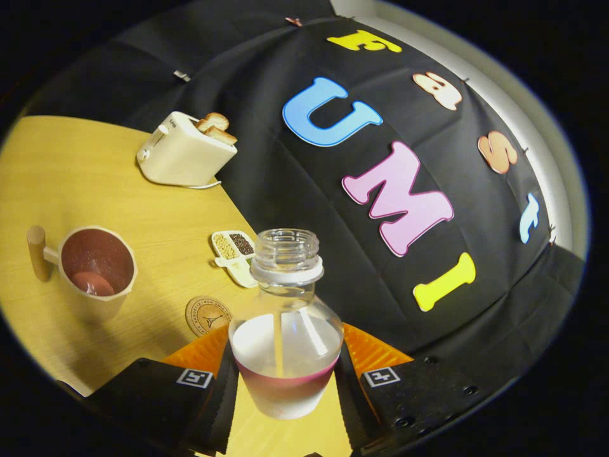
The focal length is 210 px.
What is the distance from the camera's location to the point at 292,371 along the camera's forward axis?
7.9 centimetres

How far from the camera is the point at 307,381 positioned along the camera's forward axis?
0.267 ft

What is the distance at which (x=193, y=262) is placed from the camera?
32.9 centimetres

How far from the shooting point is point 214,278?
0.342 metres

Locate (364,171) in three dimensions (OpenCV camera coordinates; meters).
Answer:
(0.196, -0.214, 0.633)

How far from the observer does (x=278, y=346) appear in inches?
3.25

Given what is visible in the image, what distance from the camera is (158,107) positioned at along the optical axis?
0.665 metres

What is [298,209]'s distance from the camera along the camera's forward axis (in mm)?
682

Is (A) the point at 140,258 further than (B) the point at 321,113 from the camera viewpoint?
No

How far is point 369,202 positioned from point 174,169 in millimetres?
563

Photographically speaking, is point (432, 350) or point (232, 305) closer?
point (232, 305)

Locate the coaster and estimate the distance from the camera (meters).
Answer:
(207, 315), 0.255 meters

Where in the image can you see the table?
[87, 178]

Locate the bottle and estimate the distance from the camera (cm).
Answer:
(284, 330), 8.6 cm

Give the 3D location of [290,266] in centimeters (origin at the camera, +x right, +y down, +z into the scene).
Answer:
(-0.6, 1.9, 8.8)

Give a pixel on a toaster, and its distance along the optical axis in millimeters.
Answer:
(186, 155), 362 millimeters

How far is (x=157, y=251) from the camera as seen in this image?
277 mm

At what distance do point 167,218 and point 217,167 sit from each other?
0.211m

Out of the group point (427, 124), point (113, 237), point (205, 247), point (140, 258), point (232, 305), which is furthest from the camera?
point (427, 124)

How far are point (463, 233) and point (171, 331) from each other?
870mm

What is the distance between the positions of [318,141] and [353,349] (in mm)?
687

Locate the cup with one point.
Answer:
[97, 266]
